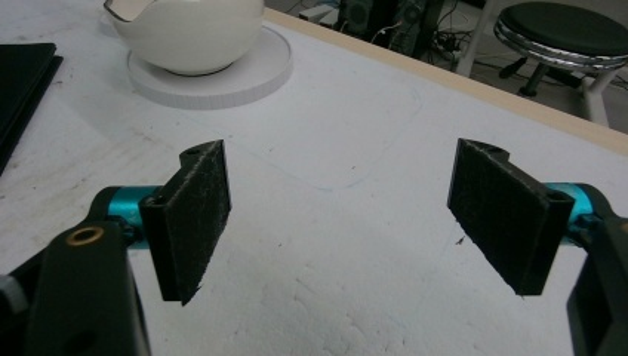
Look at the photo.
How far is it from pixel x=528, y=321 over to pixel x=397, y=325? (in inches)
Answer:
Roughly 2.9 inches.
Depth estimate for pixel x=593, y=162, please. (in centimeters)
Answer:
Looks like 26.9 centimeters.
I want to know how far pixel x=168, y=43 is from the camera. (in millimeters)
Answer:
Approximately 257 millimeters.
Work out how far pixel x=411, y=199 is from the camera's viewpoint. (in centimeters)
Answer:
Looks like 23.1 centimeters.
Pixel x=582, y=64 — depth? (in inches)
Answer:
Pixel x=582, y=64 sits about 29.4 inches away.
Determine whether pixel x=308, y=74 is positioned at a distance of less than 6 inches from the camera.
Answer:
no
